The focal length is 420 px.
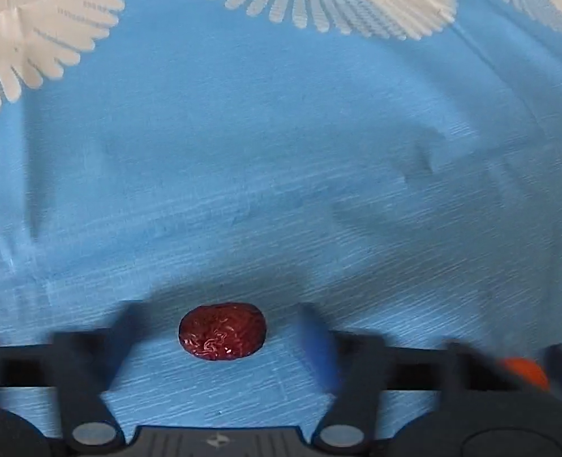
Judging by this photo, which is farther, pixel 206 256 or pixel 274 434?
pixel 206 256

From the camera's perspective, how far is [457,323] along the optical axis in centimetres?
17.4

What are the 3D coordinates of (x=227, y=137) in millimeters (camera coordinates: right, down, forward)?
(-25, -44, 200)

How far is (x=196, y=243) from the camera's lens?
17.2 cm

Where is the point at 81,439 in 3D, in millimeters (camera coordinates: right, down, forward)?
(-31, 35, 56)

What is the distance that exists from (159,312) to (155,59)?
0.146 meters

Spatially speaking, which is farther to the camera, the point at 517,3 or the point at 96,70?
the point at 517,3

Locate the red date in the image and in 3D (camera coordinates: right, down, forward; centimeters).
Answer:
(222, 334), at (-2.0, 3.8, 14.5)

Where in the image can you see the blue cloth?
(234, 171)

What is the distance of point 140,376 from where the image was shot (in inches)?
5.66

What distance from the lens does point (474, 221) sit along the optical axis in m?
0.202

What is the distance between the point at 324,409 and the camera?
0.149 meters

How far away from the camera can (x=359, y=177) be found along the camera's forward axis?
0.201 meters

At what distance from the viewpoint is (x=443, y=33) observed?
11.08 inches

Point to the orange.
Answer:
[526, 370]

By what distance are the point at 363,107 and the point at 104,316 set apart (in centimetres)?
17.0

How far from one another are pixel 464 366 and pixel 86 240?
0.487 feet

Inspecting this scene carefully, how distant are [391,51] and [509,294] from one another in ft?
0.551

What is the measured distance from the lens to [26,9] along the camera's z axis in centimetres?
22.1

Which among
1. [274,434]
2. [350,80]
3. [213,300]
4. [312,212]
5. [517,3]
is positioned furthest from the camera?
[517,3]
